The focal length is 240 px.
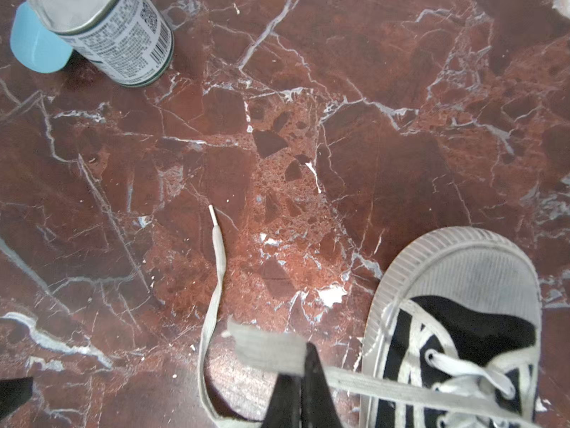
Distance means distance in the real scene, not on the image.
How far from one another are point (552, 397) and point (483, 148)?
17.4cm

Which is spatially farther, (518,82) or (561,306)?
(518,82)

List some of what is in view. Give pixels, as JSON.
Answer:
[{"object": "held lace", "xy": [266, 346]}]

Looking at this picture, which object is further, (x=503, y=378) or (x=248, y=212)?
(x=248, y=212)

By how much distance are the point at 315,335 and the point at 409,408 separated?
75 millimetres

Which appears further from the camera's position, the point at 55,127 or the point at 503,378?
the point at 55,127

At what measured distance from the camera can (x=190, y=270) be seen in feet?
0.687

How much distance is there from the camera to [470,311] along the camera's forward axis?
14.1cm

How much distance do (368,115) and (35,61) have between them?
309mm

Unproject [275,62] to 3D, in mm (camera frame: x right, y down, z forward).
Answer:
(-8, -128, 219)

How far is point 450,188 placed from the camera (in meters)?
0.184

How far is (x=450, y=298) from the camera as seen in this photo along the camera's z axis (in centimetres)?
14.2

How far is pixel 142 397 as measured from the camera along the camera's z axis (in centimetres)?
20.4

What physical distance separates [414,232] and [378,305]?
6.2cm

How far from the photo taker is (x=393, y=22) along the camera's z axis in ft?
0.676

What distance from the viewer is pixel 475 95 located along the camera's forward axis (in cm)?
18.9

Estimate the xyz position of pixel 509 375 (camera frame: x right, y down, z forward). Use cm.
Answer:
(12.5, 8.4, 12.7)

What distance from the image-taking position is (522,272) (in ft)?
0.446
